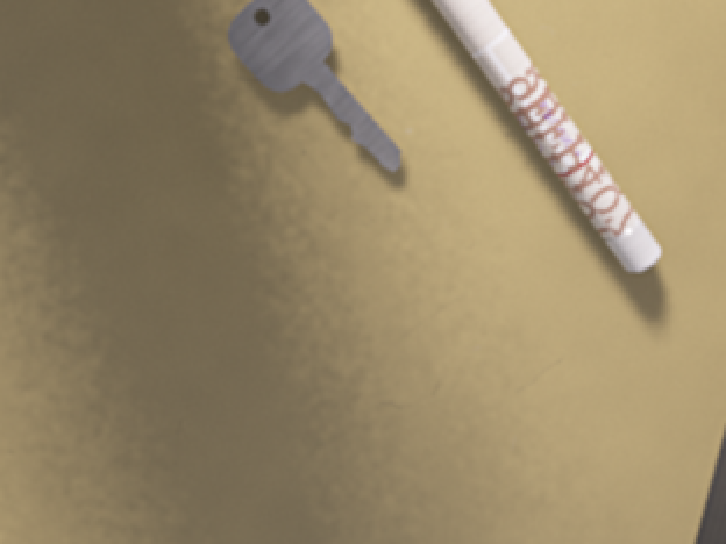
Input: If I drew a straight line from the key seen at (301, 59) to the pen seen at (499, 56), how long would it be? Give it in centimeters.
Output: Around 4.9 centimeters.
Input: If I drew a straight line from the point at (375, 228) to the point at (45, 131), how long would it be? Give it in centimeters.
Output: Around 8.8 centimeters.
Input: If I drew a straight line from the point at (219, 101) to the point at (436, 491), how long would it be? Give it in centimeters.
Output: Around 13.0 centimeters.
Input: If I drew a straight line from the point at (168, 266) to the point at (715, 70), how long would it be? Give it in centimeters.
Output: Around 15.5 centimeters.
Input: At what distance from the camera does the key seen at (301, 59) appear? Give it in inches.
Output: Around 7.9 inches.
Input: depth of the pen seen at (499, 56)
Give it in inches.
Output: Around 7.8 inches.
